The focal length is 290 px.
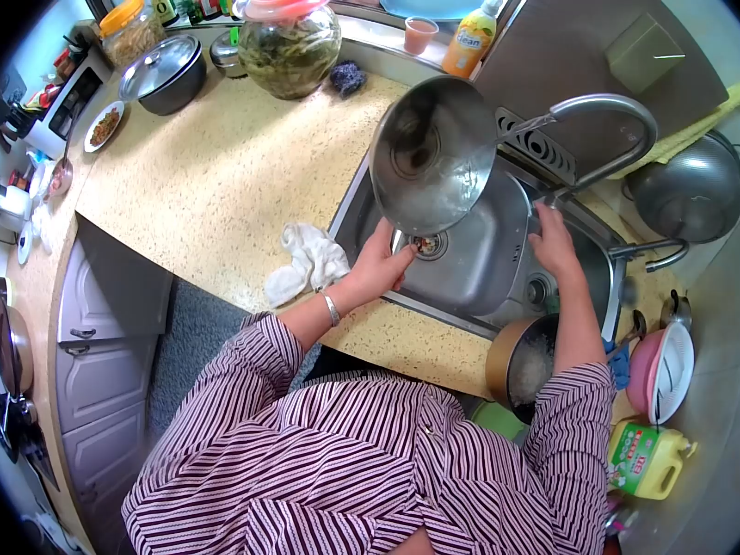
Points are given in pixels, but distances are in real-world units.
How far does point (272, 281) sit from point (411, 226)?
9.60 inches

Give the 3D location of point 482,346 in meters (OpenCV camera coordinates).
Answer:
(0.213, 0.131, 0.501)

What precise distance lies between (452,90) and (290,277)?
386 mm

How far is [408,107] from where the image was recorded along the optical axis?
0.35 meters

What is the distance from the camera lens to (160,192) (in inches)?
18.71

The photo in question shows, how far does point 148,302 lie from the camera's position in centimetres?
92.4

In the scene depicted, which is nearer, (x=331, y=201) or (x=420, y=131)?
(x=420, y=131)

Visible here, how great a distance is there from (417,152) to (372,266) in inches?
7.81

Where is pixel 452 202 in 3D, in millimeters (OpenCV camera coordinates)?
(139, -127, 458)

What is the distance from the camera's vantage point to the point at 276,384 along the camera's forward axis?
1.183 ft

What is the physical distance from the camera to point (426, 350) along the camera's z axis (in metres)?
0.49

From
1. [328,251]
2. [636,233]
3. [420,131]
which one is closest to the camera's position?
[420,131]

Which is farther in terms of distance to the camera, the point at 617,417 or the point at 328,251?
the point at 617,417

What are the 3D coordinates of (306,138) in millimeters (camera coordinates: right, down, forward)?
(-130, -278, 515)

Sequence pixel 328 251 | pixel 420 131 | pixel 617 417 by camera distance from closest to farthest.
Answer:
pixel 420 131 < pixel 328 251 < pixel 617 417

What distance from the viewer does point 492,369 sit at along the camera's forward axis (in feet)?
1.55

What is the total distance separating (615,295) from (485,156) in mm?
551

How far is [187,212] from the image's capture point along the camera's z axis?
47.6 cm

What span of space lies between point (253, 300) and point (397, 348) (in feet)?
0.87

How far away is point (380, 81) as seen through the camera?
543 millimetres

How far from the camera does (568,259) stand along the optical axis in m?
0.34

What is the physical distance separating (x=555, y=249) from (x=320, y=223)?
15.53 inches
